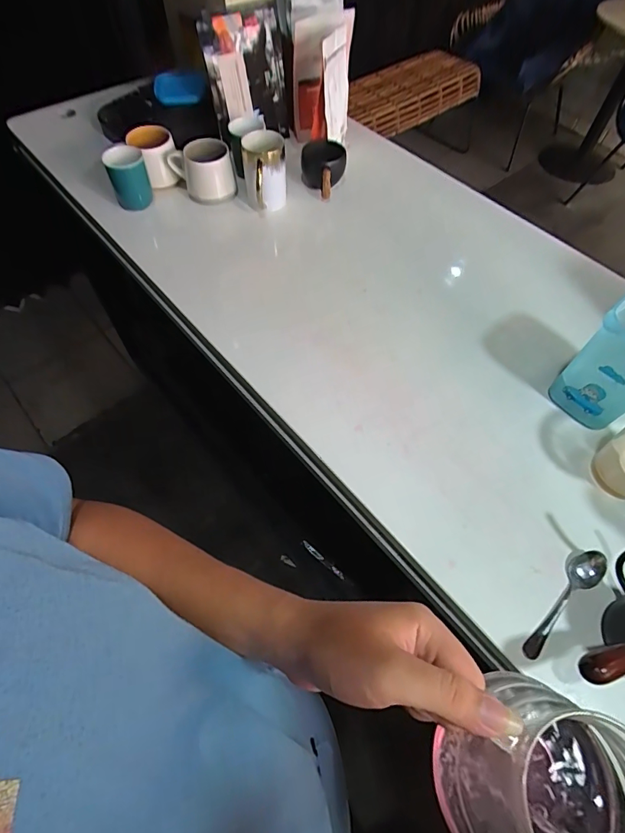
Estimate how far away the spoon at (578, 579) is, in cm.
43.6
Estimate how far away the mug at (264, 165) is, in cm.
73.1
